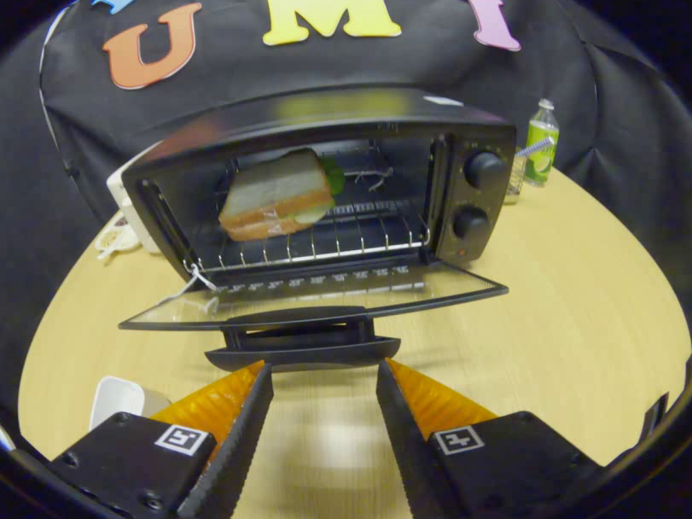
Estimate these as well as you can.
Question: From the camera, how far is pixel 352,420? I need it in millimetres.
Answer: About 174 millimeters

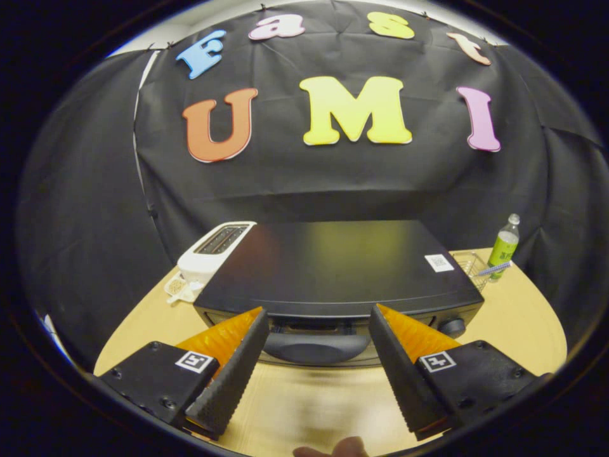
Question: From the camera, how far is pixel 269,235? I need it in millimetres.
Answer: About 346 millimeters

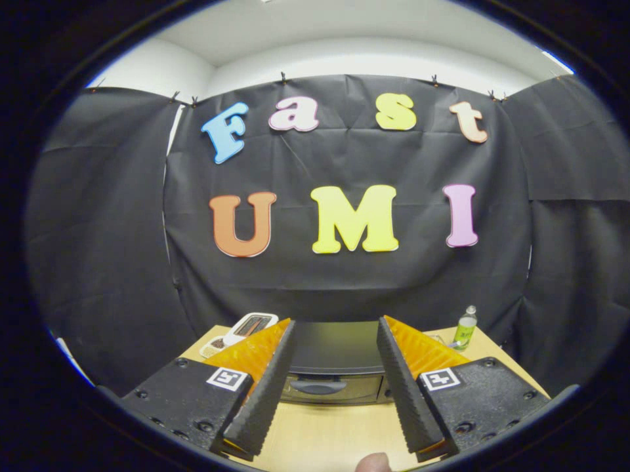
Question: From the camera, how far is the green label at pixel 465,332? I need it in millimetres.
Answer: About 463 millimeters

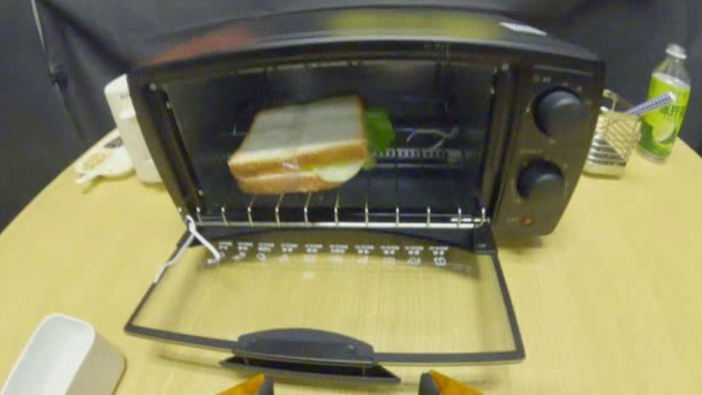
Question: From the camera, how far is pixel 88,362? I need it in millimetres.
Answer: About 173 millimeters

